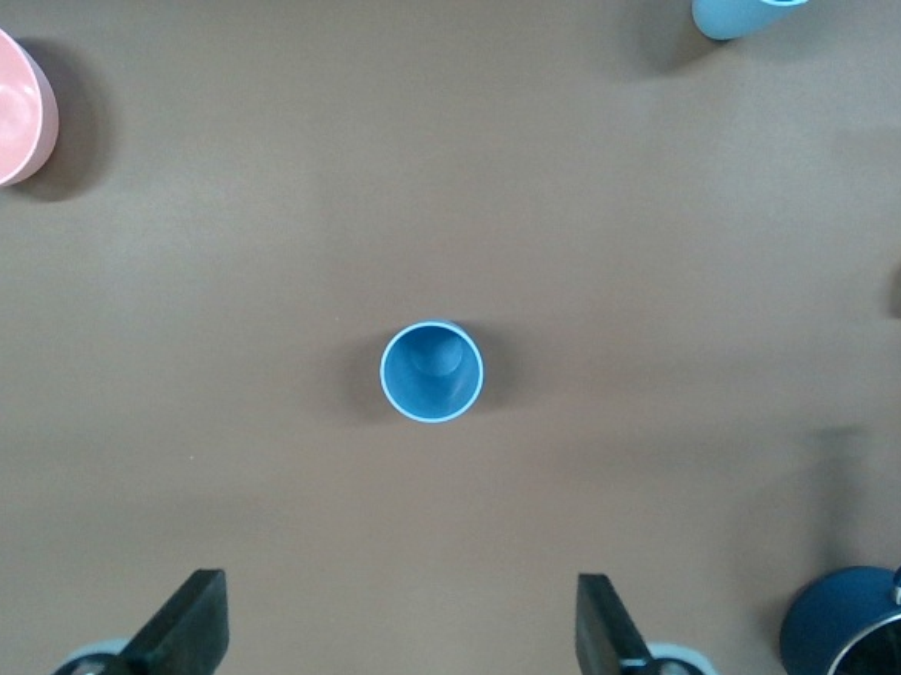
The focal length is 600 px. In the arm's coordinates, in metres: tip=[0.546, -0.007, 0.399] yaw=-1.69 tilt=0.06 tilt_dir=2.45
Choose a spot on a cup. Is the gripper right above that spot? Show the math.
Cup: at (431, 362)
Spot straight below the gripper: (444, 365)
Error right in the image ≈ -0.012 m
Error up in the image ≈ 0.004 m
Image right, in the arm's axes = (cos(yaw), sin(yaw)) = (cos(-1.69), sin(-1.69)) = (-0.119, -0.993)
Image up, in the arm's axes = (-sin(yaw), cos(yaw)) = (0.993, -0.119)
Move = error right · image right + error up · image up = -0.012 · (-0.119, -0.993) + 0.004 · (0.993, -0.119) = (0.005, 0.011) m
Target = tip + move = (0.546, -0.007) + (0.005, 0.011) = (0.551, 0.004) m
Distance to move = √(0.005² + 0.011²) = 0.012 m
Lined up (within 0.02 m)? 0.012 < 0.02, so yes
